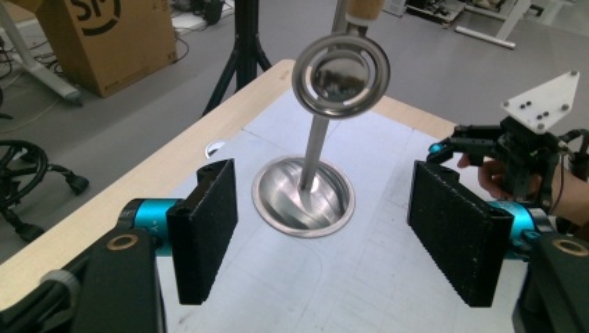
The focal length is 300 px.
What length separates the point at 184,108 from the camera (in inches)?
57.54

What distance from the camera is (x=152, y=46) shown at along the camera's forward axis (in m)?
1.564

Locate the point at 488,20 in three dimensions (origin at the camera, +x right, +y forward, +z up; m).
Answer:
(1.833, 2.832, 1.390)

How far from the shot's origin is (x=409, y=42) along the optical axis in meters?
2.285

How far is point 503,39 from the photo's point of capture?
248.9 centimetres

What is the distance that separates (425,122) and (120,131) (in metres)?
1.249

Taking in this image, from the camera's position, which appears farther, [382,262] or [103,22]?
[103,22]

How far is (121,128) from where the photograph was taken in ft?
4.357

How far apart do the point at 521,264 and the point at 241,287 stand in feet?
1.204

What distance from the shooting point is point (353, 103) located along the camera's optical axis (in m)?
0.267

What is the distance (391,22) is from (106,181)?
7.854 feet

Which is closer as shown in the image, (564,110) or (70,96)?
(564,110)

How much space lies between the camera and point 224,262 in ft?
1.152

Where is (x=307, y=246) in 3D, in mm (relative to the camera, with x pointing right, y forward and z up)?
(16, 378, -100)

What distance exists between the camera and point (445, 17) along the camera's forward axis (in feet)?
8.522

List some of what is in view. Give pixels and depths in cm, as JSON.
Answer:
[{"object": "ladle", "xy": [341, 70], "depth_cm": 25.8}]

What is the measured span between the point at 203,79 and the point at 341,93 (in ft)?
5.060

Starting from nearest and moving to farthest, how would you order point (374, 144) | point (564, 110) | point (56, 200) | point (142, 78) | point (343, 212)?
point (564, 110) → point (343, 212) → point (374, 144) → point (56, 200) → point (142, 78)
